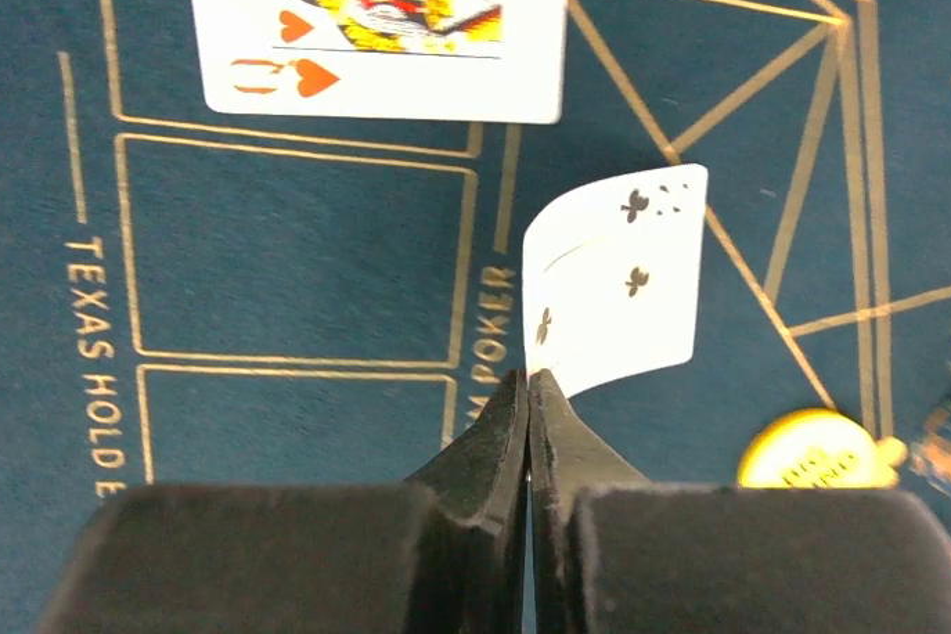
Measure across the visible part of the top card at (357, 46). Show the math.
Real span ~ 9.0 cm
Endpoints: (198, 46), (562, 46)
Span in pixels = 562 - 198 = 364 px
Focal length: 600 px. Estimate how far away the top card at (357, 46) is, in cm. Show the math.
Depth = focal length * real span / span in pixels = 600 * 9.0 / 364 = 14.8 cm
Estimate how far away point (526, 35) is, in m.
0.154
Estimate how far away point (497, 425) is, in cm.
10.3
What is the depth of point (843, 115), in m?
0.176
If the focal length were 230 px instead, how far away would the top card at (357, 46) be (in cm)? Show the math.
Depth = focal length * real span / span in pixels = 230 * 9.0 / 364 = 5.7 cm
